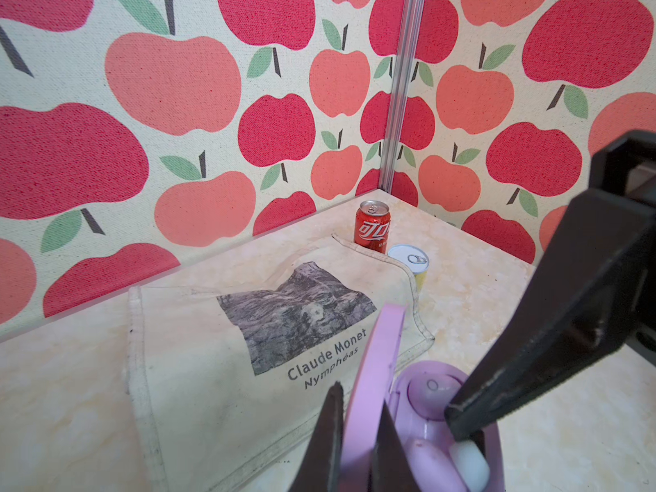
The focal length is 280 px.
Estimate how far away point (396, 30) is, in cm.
69.9
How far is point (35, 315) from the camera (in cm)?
40.7
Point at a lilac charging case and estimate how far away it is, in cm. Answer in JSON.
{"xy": [426, 385], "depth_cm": 10.5}
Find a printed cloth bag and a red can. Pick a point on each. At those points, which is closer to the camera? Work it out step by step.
Printed cloth bag: pixel (240, 354), depth ≈ 28.1 cm
Red can: pixel (372, 222), depth ≈ 48.7 cm
Comparison: 28.1 < 48.7
Closer: printed cloth bag
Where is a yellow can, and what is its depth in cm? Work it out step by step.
Position in the image: (407, 251)
Opposite edges: (398, 244), (425, 276)
Span in pixels = √((425 - 398)² + (276 - 244)²) = 42 px
True span ≈ 7.6 cm
Depth = focal length × true span / span in pixels = 280 × 7.6 / 42 = 50.7 cm
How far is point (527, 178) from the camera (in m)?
0.629
